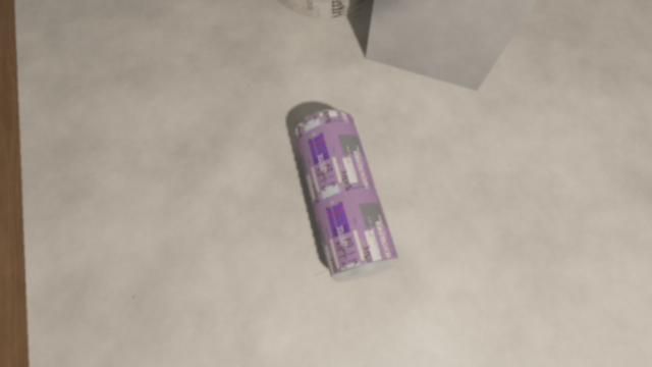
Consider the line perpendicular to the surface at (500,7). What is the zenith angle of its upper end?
about 90 deg
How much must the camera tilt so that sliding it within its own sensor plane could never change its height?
about 21 deg
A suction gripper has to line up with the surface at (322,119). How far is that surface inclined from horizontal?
about 7 deg
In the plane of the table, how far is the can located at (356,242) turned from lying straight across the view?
about 76 deg
